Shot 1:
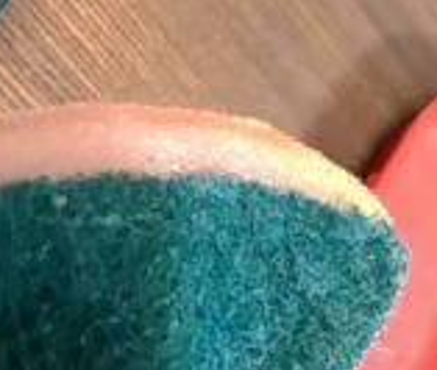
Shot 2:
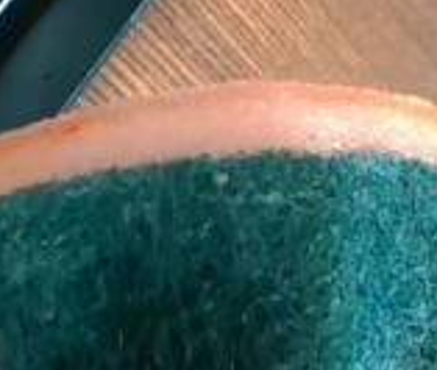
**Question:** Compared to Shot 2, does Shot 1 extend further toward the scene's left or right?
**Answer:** right

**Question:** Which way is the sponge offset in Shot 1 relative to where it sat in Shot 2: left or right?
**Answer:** left

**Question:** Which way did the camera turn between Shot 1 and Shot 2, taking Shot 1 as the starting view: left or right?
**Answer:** left

